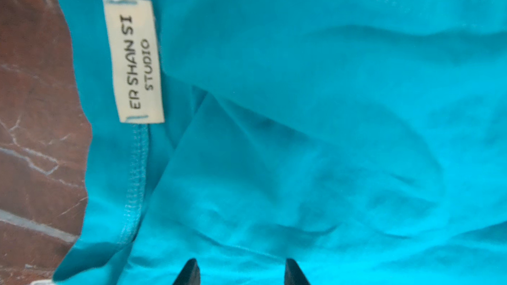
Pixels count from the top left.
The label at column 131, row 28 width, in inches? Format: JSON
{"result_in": 0.6}
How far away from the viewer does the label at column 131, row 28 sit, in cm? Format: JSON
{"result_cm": 7.9}
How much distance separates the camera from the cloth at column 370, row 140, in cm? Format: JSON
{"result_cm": 8.9}
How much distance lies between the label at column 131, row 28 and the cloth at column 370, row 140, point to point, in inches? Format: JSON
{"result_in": 3.6}
